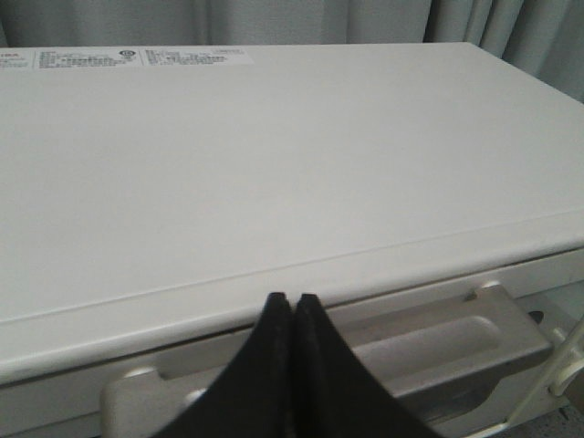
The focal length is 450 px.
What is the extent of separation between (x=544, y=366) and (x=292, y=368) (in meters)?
0.207

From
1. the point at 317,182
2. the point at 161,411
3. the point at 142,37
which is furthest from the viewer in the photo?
the point at 142,37

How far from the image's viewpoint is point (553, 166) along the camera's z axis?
20.5 cm

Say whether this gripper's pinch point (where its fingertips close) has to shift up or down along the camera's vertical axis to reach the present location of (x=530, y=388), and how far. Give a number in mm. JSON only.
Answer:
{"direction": "down", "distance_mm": 72}

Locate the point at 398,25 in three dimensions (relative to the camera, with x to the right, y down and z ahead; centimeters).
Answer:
(10.6, -17.6, 45.3)

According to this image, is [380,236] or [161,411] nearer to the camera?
[161,411]

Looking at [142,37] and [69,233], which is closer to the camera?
[69,233]

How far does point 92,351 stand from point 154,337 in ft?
0.045

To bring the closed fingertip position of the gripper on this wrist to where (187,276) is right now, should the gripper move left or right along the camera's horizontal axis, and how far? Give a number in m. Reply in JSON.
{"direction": "left", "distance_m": 0.029}

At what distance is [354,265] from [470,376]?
4.4 cm

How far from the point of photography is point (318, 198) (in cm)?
16.7

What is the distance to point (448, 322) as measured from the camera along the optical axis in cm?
14.1

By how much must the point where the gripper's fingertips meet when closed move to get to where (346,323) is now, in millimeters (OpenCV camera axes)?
(16, 3, 18)

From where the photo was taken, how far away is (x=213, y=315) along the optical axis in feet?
0.379

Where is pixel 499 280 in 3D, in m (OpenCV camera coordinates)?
(0.072, 0.028, 0.158)

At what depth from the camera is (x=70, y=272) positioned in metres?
0.122

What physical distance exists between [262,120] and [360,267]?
0.333ft

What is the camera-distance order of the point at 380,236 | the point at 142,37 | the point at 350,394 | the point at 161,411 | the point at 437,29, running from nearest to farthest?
the point at 350,394 → the point at 161,411 → the point at 380,236 → the point at 142,37 → the point at 437,29

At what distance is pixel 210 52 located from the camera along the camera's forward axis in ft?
0.881

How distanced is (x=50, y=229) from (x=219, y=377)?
8.9 centimetres

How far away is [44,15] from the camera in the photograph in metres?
0.342

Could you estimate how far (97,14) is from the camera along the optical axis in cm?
33.9

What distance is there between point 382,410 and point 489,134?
19.1cm

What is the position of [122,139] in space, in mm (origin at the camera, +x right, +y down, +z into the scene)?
(-69, -25, 184)

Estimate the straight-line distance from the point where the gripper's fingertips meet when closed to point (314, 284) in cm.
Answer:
1.6

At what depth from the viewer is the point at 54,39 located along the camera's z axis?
35.3cm

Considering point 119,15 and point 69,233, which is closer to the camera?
point 69,233
